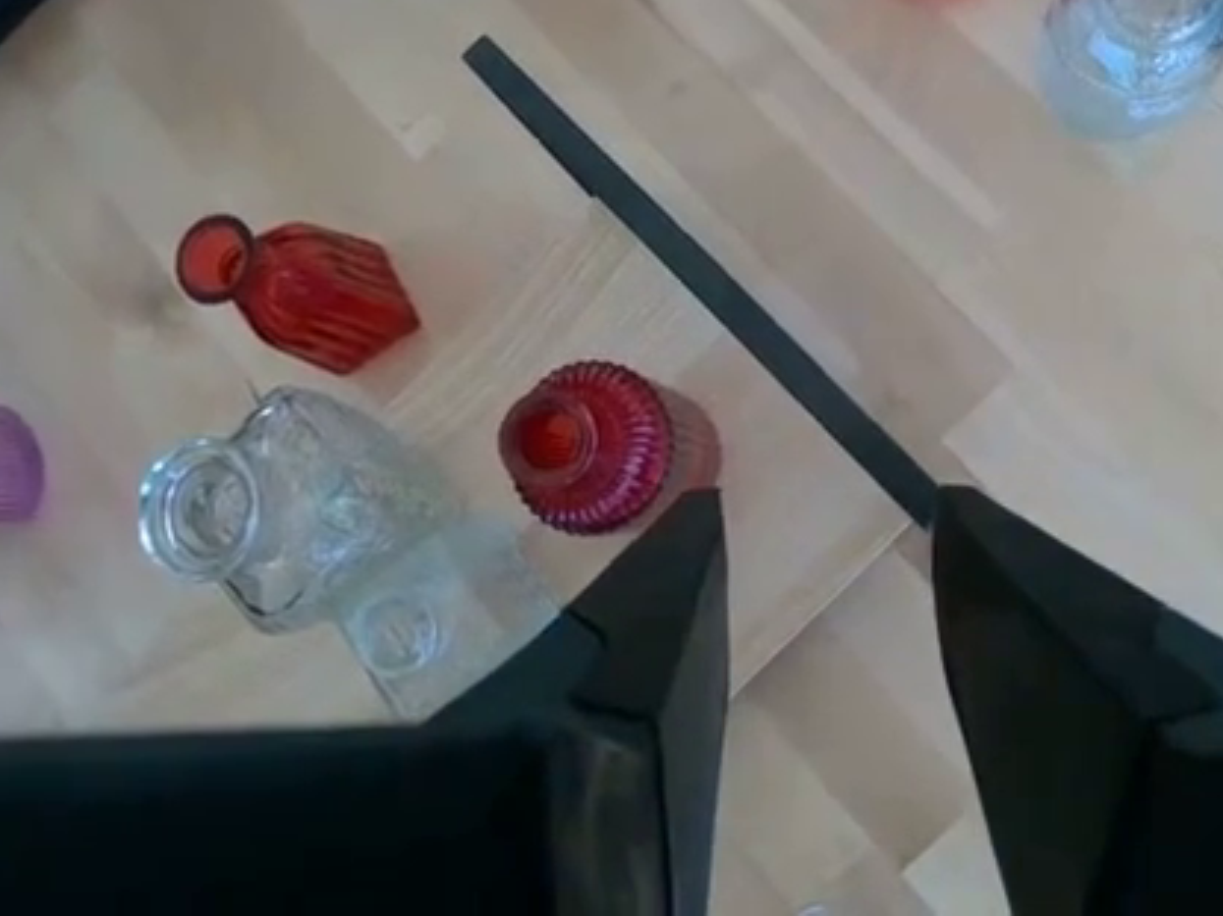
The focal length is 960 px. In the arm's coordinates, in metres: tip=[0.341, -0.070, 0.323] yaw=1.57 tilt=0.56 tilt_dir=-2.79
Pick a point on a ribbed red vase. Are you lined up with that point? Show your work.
Ribbed red vase: at (605, 440)
Going straight down, the gripper lands at: (908, 543)
Error right in the picture ≈ -0.085 m
Error up in the picture ≈ 0.031 m
Picture right, in the arm's axes = (cos(yaw), sin(yaw)) = (cos(1.57), sin(1.57)) = (0.001, 1.000)
Picture up, in the arm's axes = (-sin(yaw), cos(yaw)) = (-1.000, 0.001)
Move = error right × picture right + error up × picture up = -0.085 × (0.001, 1.000) + 0.031 × (-1.000, 0.001) = (-0.031, -0.085) m
Goal = tip + move = (0.341, -0.070) + (-0.031, -0.085) = (0.310, -0.155) m
Length of the move = √((-0.031)² + (-0.085)²) = 0.090 m
Lined up (within 0.02 m)? 0.090 ≥ 0.02, so no
